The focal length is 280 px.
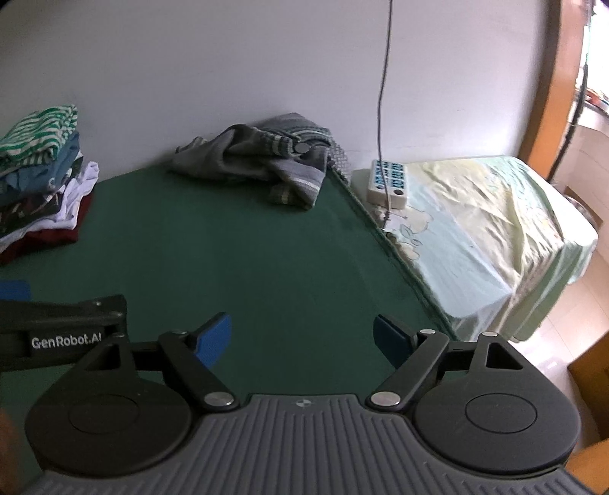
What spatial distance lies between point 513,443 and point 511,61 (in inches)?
41.23

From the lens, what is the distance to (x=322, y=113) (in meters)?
0.60

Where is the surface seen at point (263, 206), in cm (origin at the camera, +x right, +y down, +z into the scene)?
(-6.4, -6.3, 41.7)

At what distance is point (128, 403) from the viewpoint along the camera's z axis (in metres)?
0.05

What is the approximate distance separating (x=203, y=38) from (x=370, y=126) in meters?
0.45

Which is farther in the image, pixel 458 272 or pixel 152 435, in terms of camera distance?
pixel 458 272

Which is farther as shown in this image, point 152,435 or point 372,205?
point 372,205

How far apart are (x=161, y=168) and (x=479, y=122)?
3.008 feet

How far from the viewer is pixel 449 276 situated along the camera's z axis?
18.34 inches

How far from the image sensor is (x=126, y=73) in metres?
0.40

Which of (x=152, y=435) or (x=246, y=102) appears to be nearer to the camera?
(x=152, y=435)

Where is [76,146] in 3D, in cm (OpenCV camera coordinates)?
(-46.5, -20.7, 40.6)

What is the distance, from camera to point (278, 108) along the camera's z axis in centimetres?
56.4

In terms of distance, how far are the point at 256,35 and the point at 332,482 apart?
62.1cm

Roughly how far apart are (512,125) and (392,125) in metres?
0.55

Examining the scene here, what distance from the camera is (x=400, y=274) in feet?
1.05

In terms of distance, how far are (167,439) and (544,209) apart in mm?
933

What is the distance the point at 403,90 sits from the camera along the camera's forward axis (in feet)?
1.98

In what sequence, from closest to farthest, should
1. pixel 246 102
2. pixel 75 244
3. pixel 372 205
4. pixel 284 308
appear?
pixel 284 308 → pixel 75 244 → pixel 246 102 → pixel 372 205

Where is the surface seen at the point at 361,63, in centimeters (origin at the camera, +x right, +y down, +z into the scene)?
(12.3, -42.0, 53.5)

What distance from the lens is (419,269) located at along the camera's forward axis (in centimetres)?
48.0

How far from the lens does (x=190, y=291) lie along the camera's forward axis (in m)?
0.31

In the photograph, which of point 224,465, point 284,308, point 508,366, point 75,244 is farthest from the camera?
point 75,244
